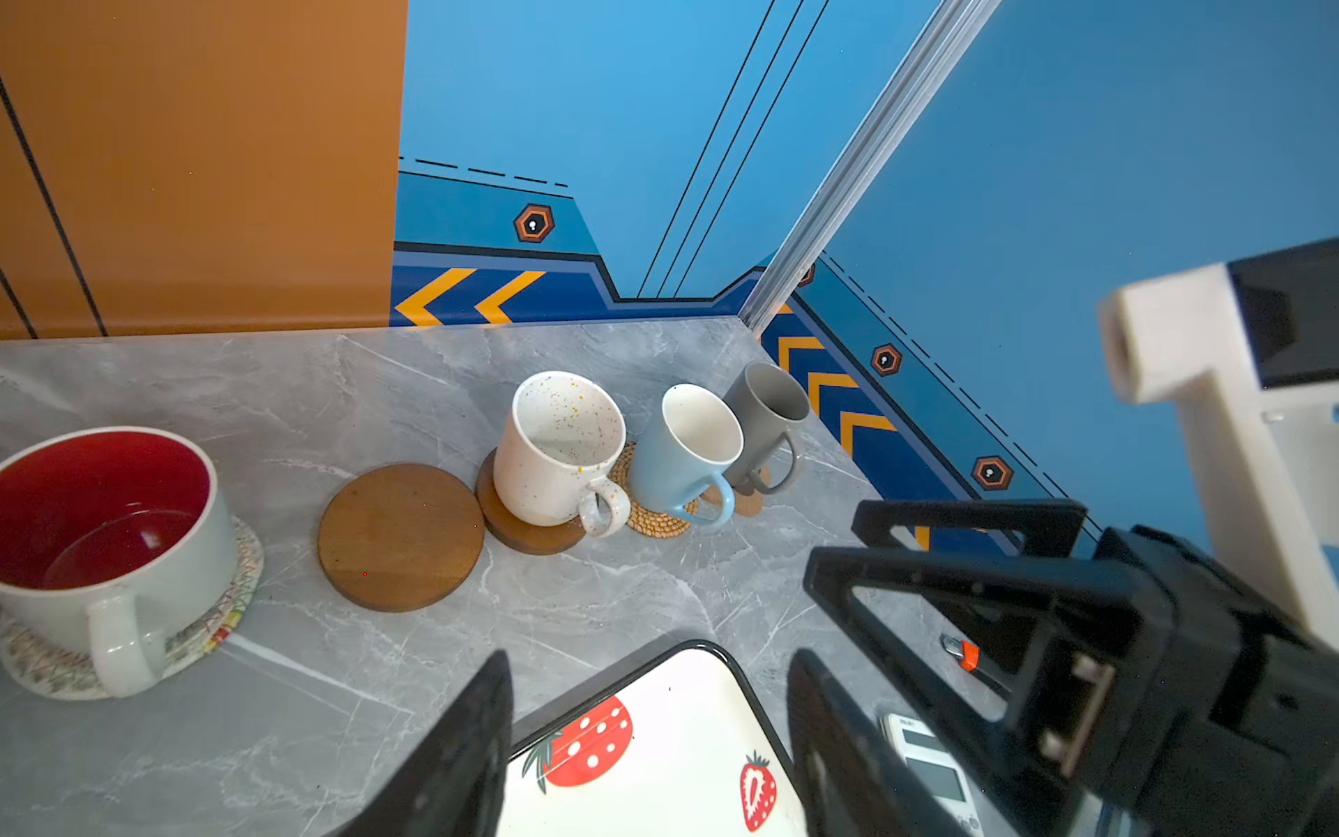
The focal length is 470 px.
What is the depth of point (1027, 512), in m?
0.179
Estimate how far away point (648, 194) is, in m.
0.556
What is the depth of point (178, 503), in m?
0.282
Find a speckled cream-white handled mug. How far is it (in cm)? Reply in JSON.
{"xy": [565, 434], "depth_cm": 42.7}
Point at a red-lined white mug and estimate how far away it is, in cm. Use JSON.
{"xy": [118, 547], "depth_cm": 26.9}
